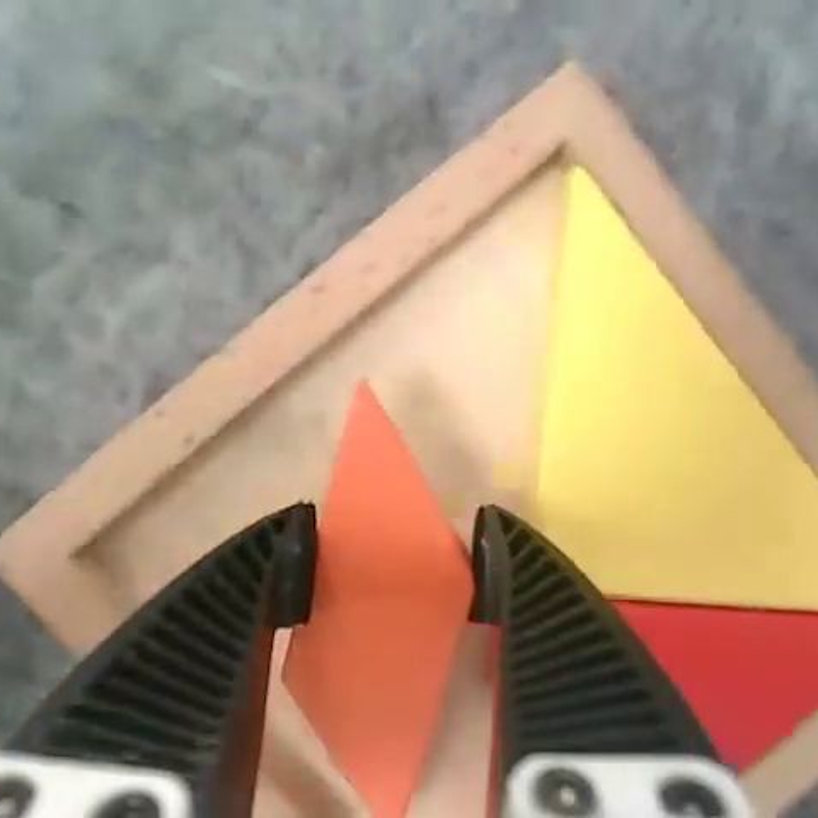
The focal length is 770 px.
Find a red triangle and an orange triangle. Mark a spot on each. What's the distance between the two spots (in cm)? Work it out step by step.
Red triangle: at (769, 673), depth: about 13.3 cm
Orange triangle: at (394, 656), depth: about 12.0 cm
Offset across the image: about 6.5 cm
Depth offset = 13.3 - 12.0 = 1.3 cm
Straight-line distance = sqrt(offset across the image^2 + depth offset^2) = sqrt(6.5^2 + 1.3^2) = 6.6 cm
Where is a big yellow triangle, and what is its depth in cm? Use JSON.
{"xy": [673, 459], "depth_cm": 13.1}
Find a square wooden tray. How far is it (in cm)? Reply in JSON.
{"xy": [263, 333], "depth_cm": 12.8}
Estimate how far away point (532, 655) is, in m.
0.09
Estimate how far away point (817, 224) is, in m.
0.14
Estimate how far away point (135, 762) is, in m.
0.08
